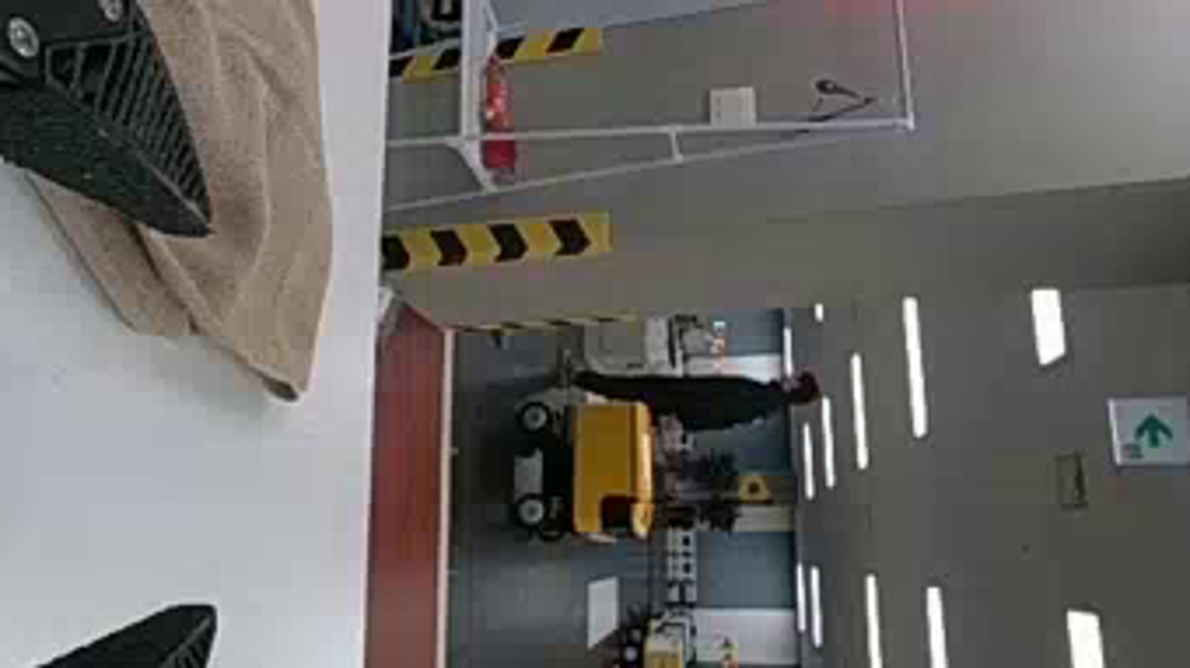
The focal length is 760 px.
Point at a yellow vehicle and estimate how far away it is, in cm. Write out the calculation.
Position in the image: (586, 466)
Endpoints: (584, 403), (584, 533)
Size in the image = 533 − 403 = 130 px
True size ≈ 71.8 cm
Distance from the camera = focal length × true size / size in the image = 760 × 71.8 / 130 = 419.8 cm
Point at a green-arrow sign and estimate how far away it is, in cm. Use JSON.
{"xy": [1153, 431], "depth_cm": 255.0}
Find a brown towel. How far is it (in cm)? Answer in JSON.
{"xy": [236, 285], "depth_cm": 38.8}
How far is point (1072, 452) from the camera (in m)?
3.493
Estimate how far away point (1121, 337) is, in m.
3.026
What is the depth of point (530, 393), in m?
4.816
